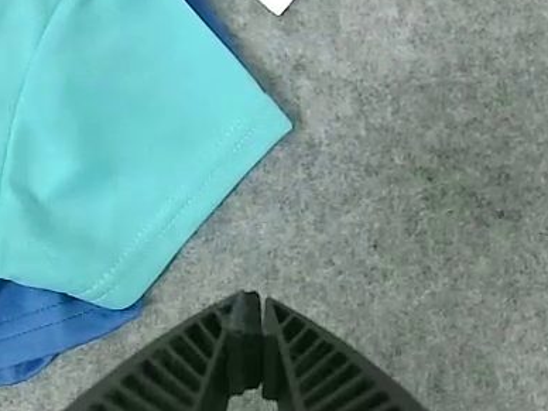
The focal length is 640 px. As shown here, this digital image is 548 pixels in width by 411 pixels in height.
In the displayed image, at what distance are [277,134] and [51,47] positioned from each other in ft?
0.311

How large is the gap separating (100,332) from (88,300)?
14mm

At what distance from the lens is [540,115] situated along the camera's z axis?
0.908ft

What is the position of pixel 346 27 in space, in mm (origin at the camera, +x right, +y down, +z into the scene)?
(32, -78, 277)

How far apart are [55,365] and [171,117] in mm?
109

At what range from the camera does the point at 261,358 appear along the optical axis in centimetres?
12.7

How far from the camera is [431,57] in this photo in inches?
10.91

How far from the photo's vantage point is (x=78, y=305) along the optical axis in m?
0.254

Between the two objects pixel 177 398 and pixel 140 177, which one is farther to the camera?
pixel 140 177

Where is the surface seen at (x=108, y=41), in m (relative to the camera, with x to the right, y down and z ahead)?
(-0.066, -0.065, 0.258)

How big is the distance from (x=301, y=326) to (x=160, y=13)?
17.7cm

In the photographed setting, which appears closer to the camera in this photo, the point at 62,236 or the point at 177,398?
the point at 177,398

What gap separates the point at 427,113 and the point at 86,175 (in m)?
0.144

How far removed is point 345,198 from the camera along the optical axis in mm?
270

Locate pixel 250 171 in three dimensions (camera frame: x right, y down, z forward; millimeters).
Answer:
(-10, -14, 270)

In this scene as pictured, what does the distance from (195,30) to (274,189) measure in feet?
0.239

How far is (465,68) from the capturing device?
0.910 ft

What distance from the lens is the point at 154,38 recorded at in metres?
0.261

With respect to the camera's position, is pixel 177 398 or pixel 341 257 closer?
pixel 177 398

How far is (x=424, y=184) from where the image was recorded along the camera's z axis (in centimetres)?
27.2

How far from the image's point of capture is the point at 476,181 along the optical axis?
0.273m
